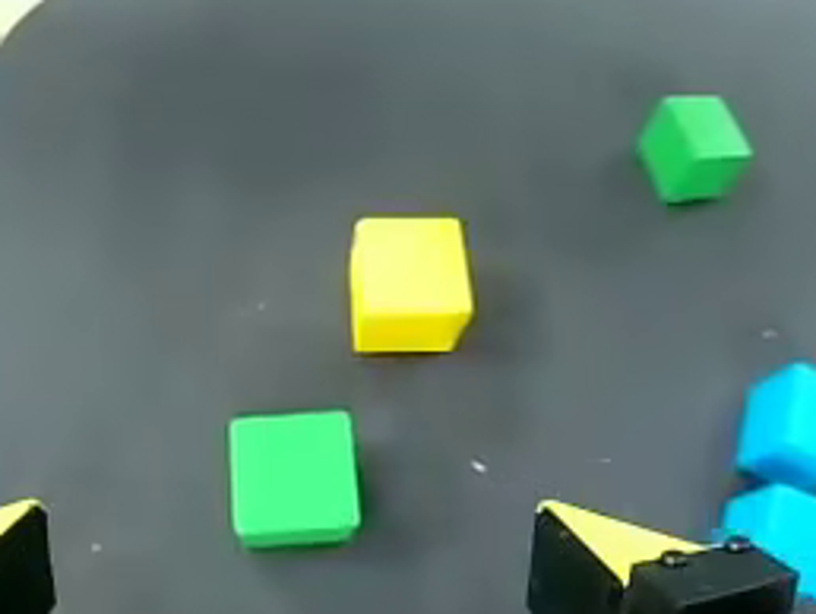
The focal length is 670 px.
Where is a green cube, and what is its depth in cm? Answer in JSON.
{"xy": [289, 460], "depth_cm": 15.8}
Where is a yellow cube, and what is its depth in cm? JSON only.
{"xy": [409, 261], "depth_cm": 18.5}
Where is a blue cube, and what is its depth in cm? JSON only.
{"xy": [795, 441], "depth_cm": 16.1}
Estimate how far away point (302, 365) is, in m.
0.201
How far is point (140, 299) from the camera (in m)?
0.210
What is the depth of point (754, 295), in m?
0.217
